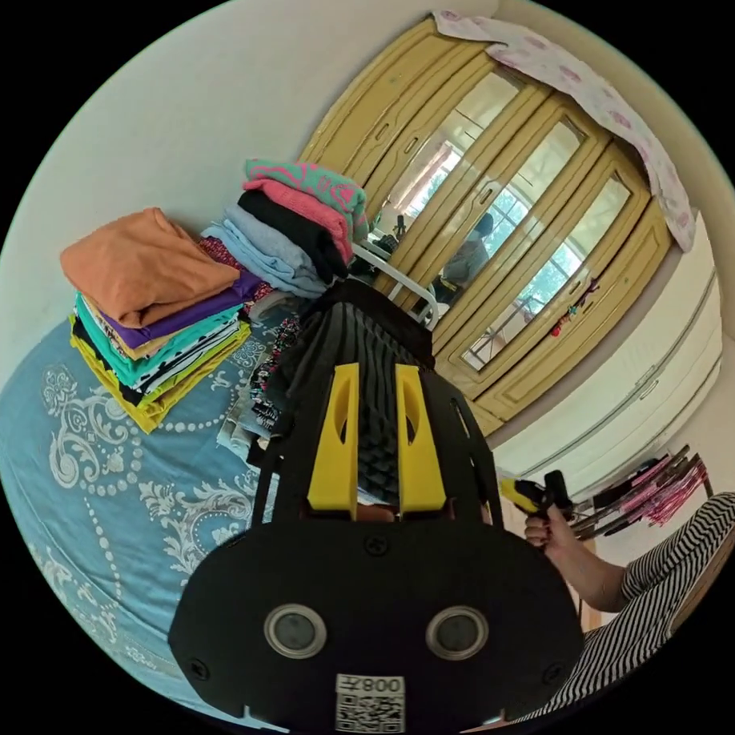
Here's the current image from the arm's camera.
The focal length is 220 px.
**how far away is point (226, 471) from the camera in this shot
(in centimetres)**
38.6 cm

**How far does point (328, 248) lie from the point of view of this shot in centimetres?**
71.3 cm

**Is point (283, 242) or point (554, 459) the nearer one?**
point (283, 242)

